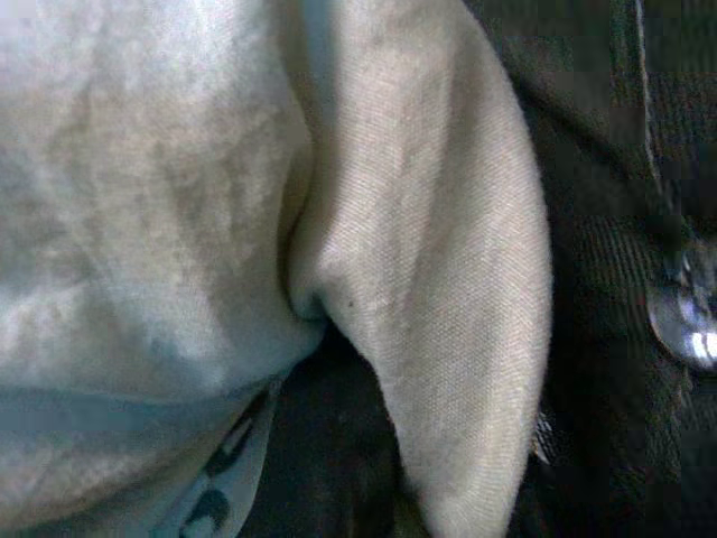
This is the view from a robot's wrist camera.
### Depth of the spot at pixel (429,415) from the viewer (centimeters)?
about 6.7 centimeters

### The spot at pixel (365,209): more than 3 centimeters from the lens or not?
yes

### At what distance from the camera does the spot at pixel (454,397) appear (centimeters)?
about 6.7 centimeters

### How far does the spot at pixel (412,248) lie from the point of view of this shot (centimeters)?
about 6.1 centimeters

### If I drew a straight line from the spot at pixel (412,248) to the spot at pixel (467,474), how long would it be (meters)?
about 0.035 meters

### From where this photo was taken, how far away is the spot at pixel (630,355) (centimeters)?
about 6.5 centimeters

